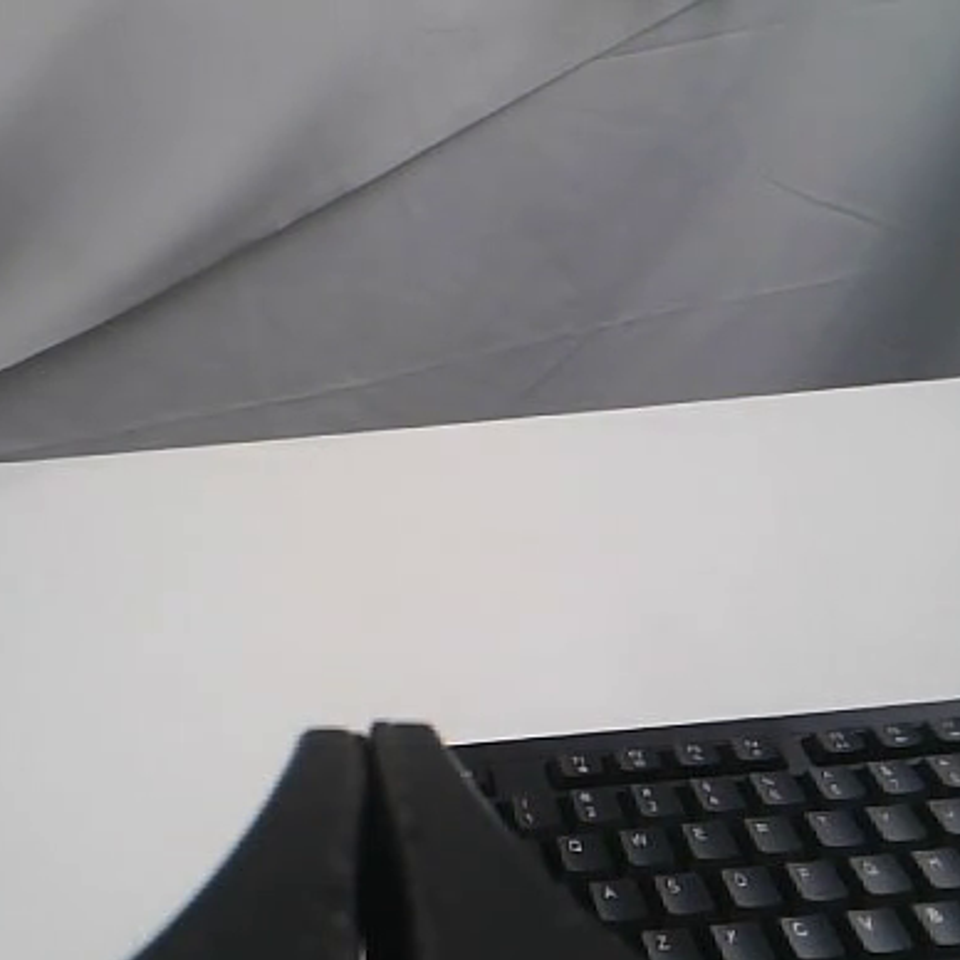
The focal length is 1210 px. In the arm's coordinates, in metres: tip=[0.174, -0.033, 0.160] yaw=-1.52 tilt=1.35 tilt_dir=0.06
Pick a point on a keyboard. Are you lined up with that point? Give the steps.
Keyboard: at (807, 867)
Going straight down, the gripper lands: below the image
Error right in the image ≈ 0.120 m
Error up in the image ≈ 0.154 m
Image right, in the arm's axes = (cos(yaw), sin(yaw)) = (cos(-1.52), sin(-1.52)) = (0.051, -0.999)
Image up, in the arm's axes = (-sin(yaw), cos(yaw)) = (0.999, 0.051)
Move = error right × image right + error up × image up = 0.120 × (0.051, -0.999) + 0.154 × (0.999, 0.051) = (0.160, -0.112) m
Target = tip + move = (0.174, -0.033) + (0.160, -0.112) = (0.334, -0.145) m
Distance to move = √(0.160² + (-0.112)²) = 0.195 m
Lined up (within 0.02 m)? 0.195 ≥ 0.02, so no
